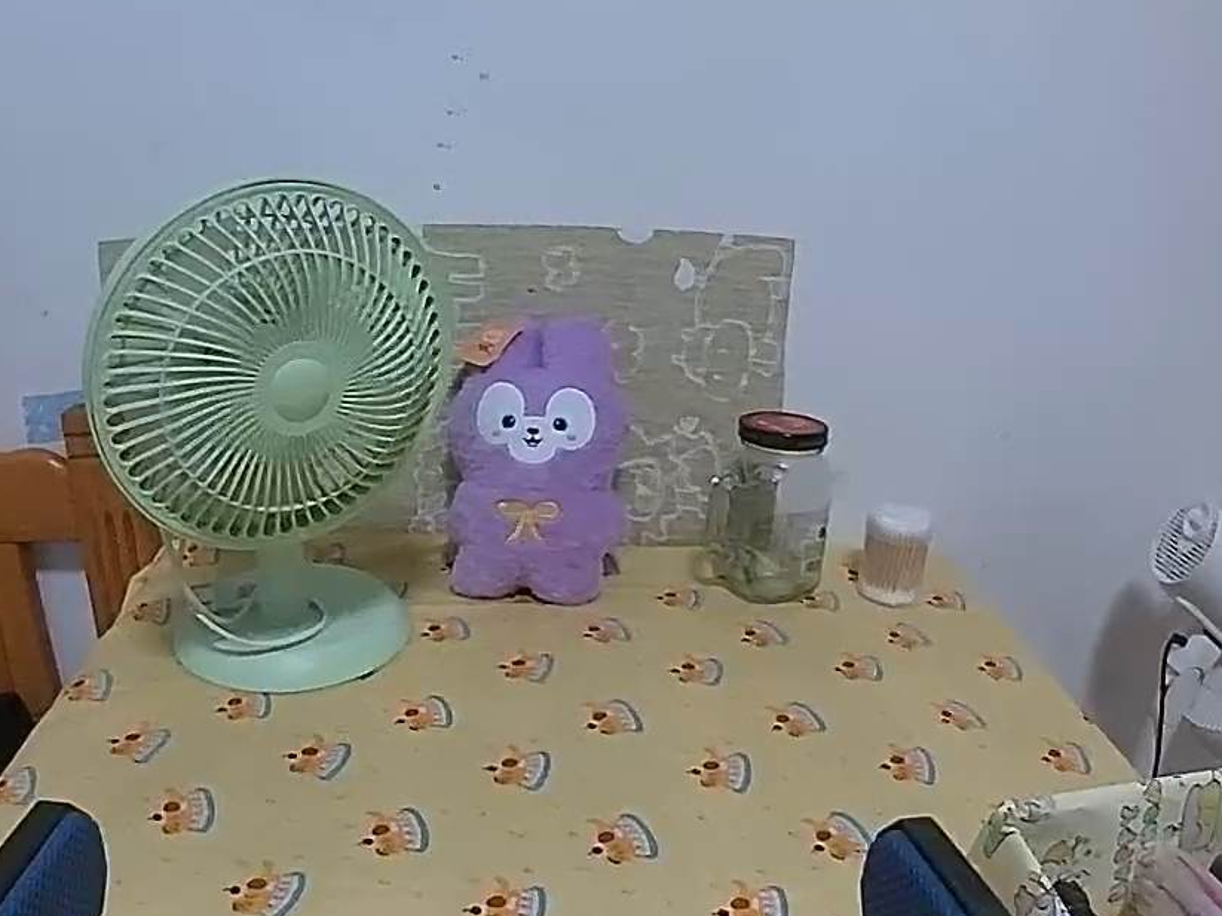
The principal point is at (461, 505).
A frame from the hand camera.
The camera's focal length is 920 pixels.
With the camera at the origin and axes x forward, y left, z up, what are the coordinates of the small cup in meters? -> (0.702, -0.343, -0.013)
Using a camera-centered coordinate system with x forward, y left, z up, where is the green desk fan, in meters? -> (0.478, 0.115, 0.111)
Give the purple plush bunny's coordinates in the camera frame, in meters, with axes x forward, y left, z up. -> (0.698, -0.046, 0.095)
